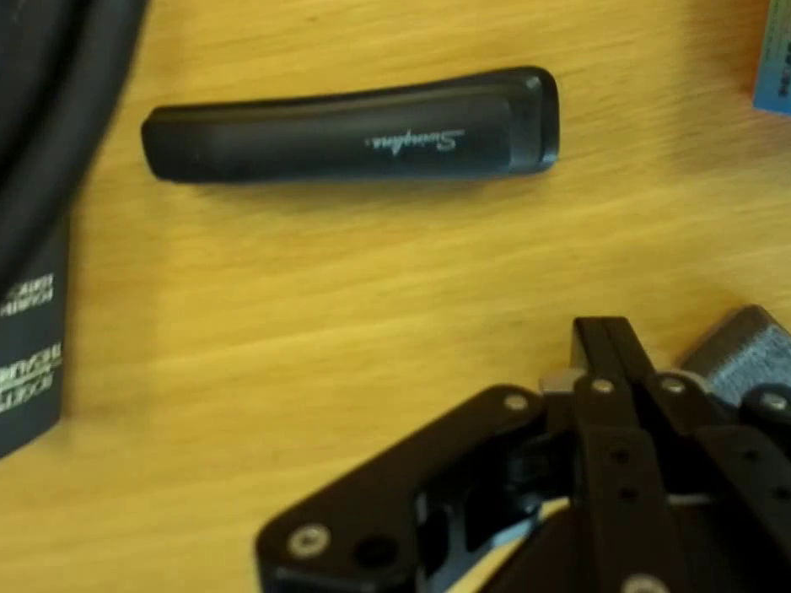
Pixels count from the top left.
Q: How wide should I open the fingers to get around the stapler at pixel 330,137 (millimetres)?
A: 34 millimetres.
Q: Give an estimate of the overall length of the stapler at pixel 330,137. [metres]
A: 0.165 metres.
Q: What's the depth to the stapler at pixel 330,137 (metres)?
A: 0.229 metres.
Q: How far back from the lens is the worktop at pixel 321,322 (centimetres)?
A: 30.7 centimetres.
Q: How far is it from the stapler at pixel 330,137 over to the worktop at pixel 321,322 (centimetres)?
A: 10.9 centimetres.
